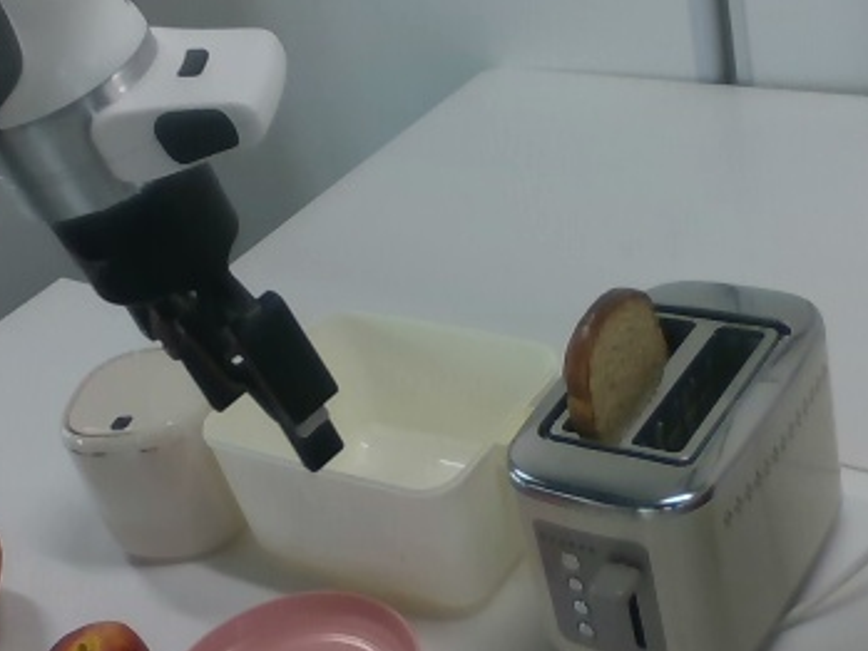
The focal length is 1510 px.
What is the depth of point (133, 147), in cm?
61.3
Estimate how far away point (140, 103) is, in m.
0.605
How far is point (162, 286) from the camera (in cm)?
66.1
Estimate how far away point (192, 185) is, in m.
0.653
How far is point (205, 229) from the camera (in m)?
0.661
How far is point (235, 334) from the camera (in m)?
0.652
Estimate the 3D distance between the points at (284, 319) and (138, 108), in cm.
11.4
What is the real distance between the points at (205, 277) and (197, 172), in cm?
4.6
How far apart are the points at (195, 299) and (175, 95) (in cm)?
10.5
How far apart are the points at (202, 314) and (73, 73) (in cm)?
12.8
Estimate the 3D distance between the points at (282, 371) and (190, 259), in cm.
6.3
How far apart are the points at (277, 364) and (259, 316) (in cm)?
2.3
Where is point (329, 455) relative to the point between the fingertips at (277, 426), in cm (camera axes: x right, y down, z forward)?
3.0, 1.2, -4.6
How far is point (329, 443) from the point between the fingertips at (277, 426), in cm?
5.6
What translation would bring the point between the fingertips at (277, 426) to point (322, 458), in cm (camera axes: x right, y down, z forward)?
2.6, 1.3, -4.9
